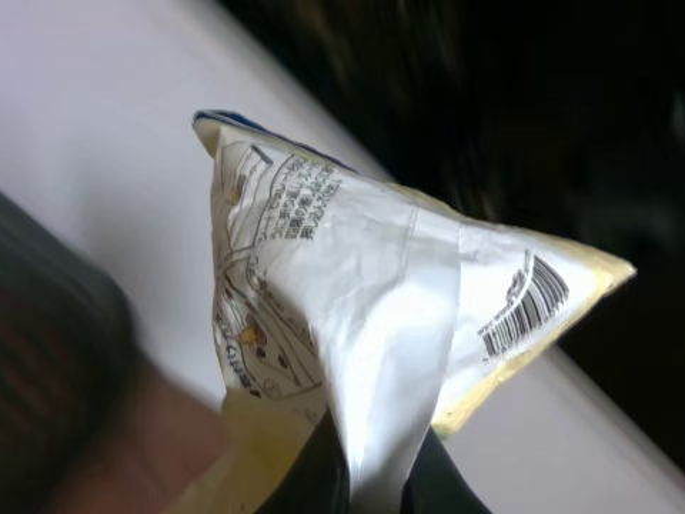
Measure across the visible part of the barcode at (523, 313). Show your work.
True span ≈ 2.4 cm
Opposite edges: (493, 356), (554, 272)
Span in the image = sqrt((554 - 493)^2 + (356 - 272)^2) = 104 px
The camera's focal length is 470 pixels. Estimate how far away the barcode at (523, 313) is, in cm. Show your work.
Depth = focal length * true span / span in the image = 470 * 2.4 / 104 = 10.8 cm
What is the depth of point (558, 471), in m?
0.56
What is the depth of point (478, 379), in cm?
10.1
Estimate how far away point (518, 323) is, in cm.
10.2
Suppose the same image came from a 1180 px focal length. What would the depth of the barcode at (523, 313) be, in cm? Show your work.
Depth = focal length * true span / span in the image = 1180 * 2.4 / 104 = 27.2 cm
